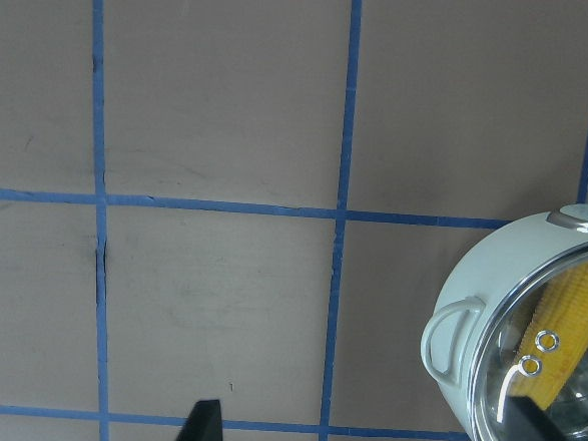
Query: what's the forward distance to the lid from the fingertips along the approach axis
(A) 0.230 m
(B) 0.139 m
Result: A
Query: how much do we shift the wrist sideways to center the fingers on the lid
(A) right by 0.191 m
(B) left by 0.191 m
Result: A
